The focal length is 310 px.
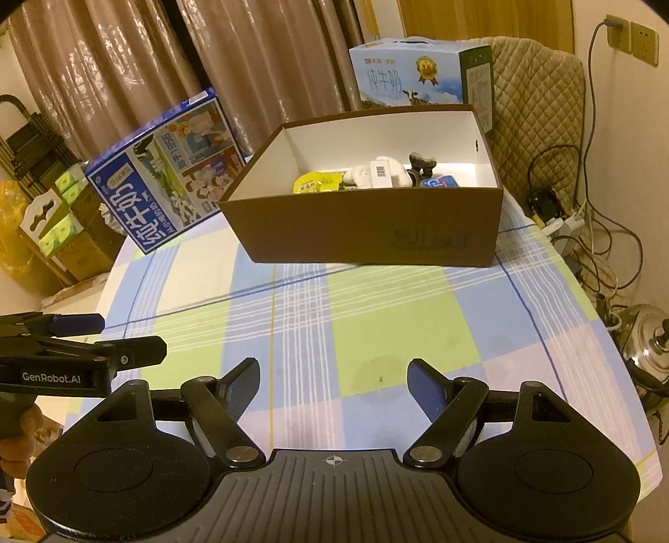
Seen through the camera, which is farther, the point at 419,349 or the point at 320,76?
the point at 320,76

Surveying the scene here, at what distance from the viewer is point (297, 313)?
1.280 ft

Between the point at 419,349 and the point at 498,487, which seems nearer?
the point at 498,487

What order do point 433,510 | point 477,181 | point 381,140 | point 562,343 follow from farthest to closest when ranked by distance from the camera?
1. point 381,140
2. point 477,181
3. point 562,343
4. point 433,510

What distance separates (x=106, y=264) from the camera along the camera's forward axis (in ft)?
3.618

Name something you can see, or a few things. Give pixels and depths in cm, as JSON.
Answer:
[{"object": "brown cardboard box", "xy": [376, 234], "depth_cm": 35.9}, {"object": "dark figurine", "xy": [421, 162], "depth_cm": 44.5}, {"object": "pale blue milk case", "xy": [418, 79], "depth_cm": 47.0}, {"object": "quilted chair", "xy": [540, 96], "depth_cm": 55.6}, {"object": "white barcoded pack", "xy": [381, 173], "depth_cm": 39.8}, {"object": "dark blue milk carton", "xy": [167, 176], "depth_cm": 48.7}]

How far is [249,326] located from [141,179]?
1.151 ft

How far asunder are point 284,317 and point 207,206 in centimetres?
32.6

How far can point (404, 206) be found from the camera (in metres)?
0.315

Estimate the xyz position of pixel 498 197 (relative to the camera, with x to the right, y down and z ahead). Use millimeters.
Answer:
(163, -91, 274)

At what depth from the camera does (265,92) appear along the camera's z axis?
1.317 meters

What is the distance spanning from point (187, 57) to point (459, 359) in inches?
66.79

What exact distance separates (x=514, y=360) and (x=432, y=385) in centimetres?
23.1

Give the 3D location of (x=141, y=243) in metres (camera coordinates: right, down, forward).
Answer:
(-0.393, -0.091, 0.549)

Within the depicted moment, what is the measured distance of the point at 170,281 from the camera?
0.497m

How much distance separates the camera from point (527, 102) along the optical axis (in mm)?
575

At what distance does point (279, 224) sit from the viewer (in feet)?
1.262

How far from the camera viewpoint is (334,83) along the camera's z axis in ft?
4.141
